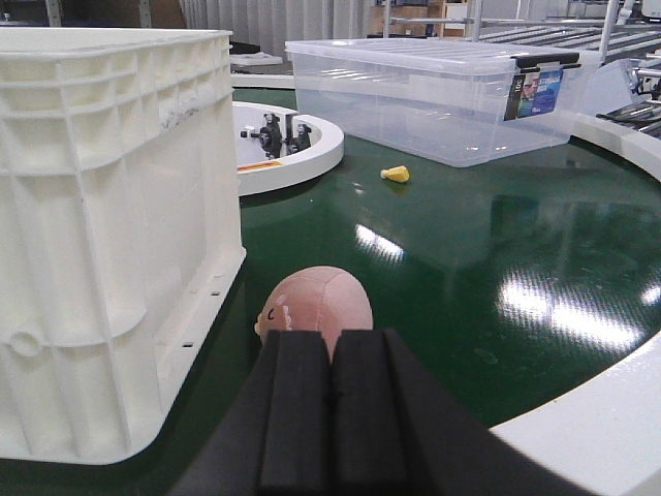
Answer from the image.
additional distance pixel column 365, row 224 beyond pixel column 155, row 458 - 33.0 cm
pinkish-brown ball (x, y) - column 316, row 301
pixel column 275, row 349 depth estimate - 10.3 cm
